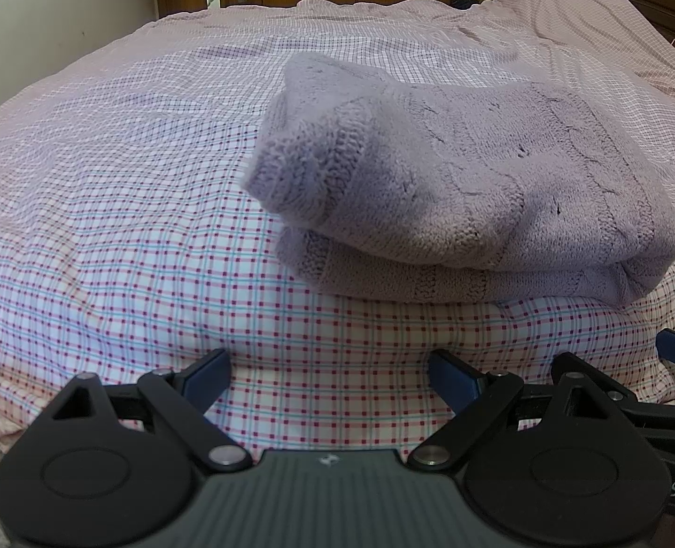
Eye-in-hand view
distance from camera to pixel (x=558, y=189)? About 10.1 centimetres
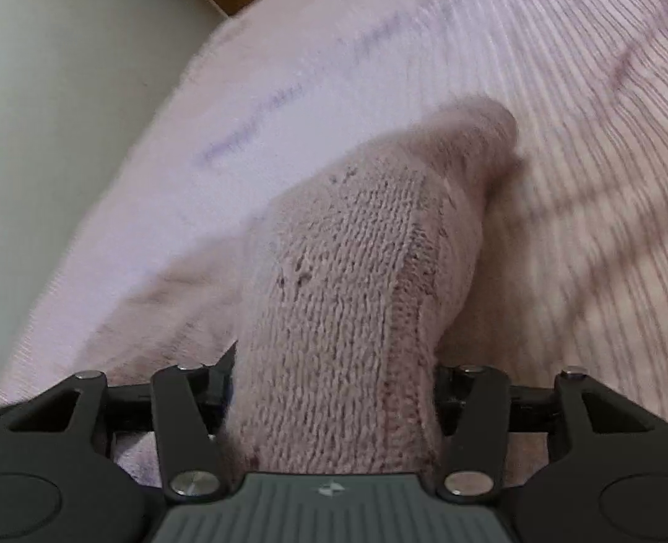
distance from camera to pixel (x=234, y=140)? About 57.7 centimetres
